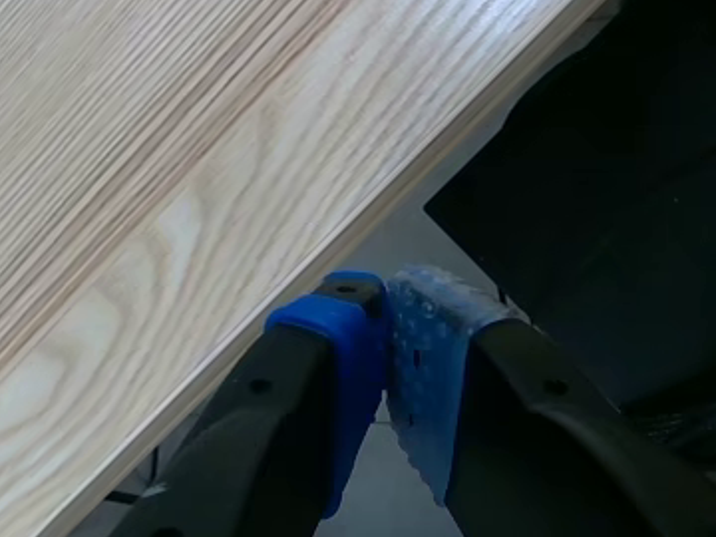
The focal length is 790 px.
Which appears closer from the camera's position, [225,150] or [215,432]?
[215,432]

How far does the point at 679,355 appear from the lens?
1.167 ft

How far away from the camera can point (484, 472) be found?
0.323 ft

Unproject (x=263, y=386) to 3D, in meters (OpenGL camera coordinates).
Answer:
(-0.011, -0.014, -0.092)

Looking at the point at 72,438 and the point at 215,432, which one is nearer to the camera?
the point at 215,432

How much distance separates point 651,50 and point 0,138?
28.6 cm

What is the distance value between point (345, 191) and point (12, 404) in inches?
4.05

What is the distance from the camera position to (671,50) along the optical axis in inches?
14.14

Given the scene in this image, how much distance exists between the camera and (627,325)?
1.202 feet

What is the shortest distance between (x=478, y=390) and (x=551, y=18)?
0.320 feet

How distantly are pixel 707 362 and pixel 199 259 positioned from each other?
0.26 metres

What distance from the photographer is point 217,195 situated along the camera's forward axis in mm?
184

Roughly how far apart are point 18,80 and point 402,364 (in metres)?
0.14

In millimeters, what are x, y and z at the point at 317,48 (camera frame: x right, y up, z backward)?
(-9, 50, -179)

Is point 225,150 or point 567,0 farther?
point 225,150

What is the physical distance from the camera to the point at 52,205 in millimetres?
197

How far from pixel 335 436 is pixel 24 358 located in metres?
0.12

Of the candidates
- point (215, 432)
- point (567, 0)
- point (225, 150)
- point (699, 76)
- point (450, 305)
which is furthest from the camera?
point (699, 76)

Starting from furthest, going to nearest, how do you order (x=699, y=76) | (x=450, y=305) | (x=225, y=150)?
(x=699, y=76)
(x=225, y=150)
(x=450, y=305)

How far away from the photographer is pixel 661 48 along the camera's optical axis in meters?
0.36

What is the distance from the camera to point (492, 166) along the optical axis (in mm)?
395

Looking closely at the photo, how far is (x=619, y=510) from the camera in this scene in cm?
7.2

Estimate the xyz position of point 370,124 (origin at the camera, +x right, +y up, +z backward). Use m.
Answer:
(0.003, 0.032, -0.174)
